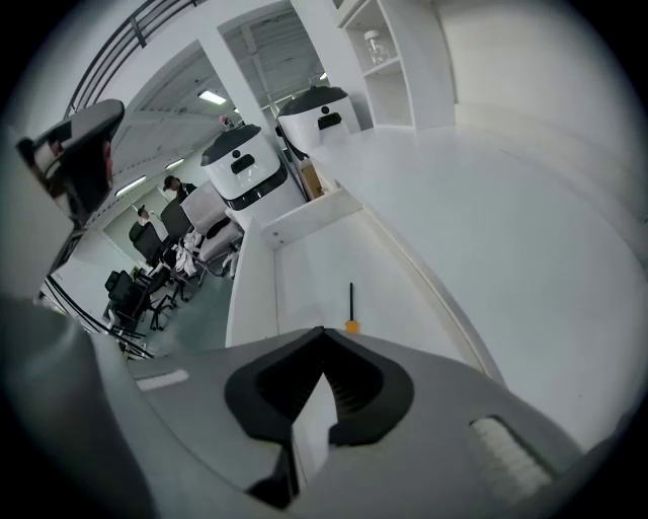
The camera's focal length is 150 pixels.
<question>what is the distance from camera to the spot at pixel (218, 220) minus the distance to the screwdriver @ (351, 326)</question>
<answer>The additional distance from the camera to the spot at pixel (218, 220), beyond the screwdriver @ (351, 326), is 117.2 cm.</answer>
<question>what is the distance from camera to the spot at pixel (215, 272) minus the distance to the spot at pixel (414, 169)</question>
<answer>The additional distance from the camera to the spot at pixel (215, 272), beyond the spot at pixel (414, 169), is 149.8 cm.</answer>
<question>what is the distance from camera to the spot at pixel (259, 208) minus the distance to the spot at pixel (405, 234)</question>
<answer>The additional distance from the camera to the spot at pixel (259, 208), beyond the spot at pixel (405, 234), is 90.2 cm.</answer>
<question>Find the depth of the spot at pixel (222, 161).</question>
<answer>The spot at pixel (222, 161) appears at a camera distance of 78.6 cm.</answer>
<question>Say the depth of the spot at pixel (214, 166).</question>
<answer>Seen from the camera, the spot at pixel (214, 166) lies at a depth of 79.2 cm.</answer>
